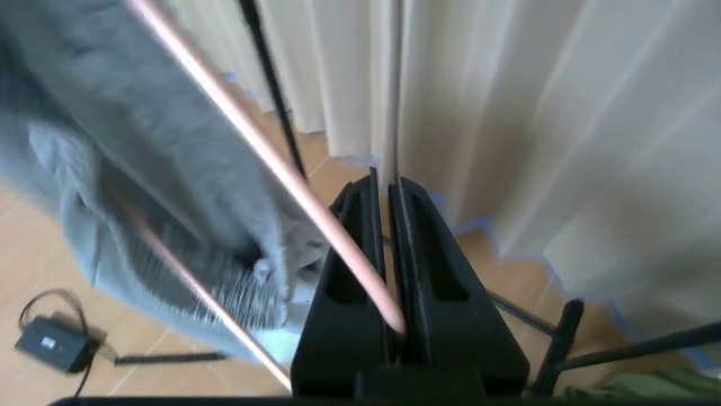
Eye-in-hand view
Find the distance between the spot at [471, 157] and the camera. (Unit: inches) 33.6 inches.
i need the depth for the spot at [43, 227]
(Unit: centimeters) 122.5 centimeters.
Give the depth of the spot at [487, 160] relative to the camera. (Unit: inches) 32.6 inches.
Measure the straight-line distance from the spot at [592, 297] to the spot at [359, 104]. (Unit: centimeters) 79.1 centimeters.
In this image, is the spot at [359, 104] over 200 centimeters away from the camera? No.
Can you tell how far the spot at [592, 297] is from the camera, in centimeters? 96.5 centimeters.
